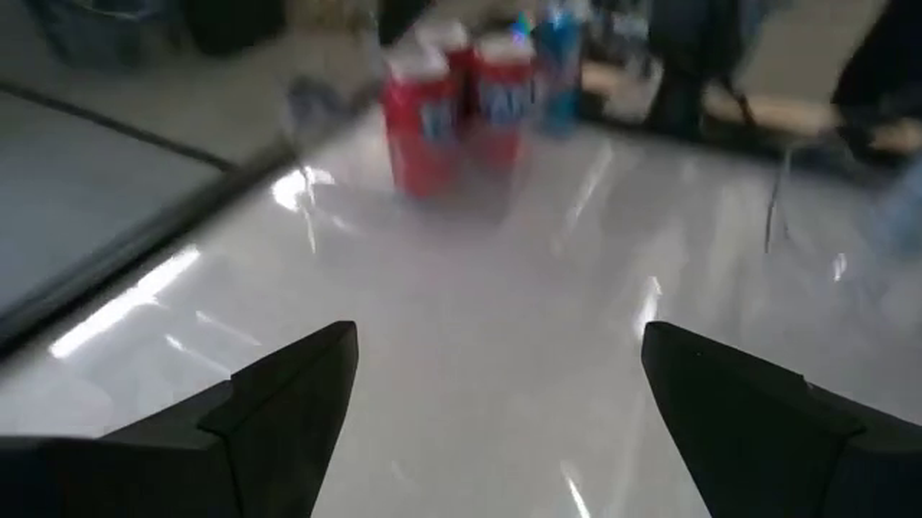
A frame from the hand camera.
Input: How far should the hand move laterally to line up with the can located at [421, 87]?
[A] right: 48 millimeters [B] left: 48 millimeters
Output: [B]
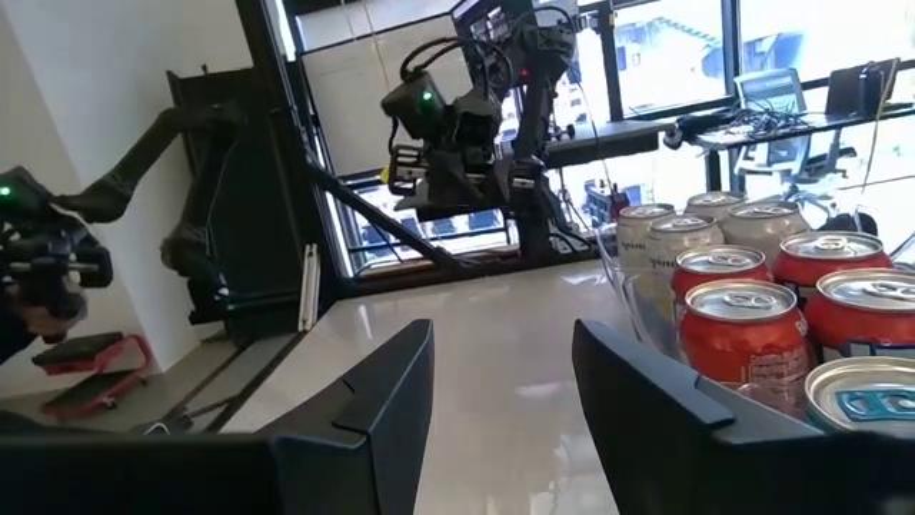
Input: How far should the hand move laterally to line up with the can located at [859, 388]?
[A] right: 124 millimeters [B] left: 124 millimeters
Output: [A]
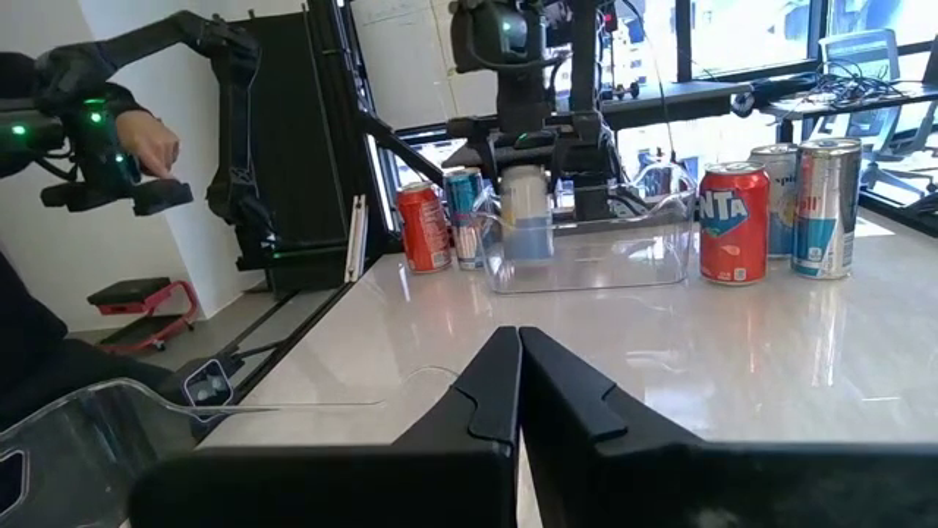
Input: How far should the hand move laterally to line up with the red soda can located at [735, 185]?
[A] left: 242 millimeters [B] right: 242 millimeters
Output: [B]
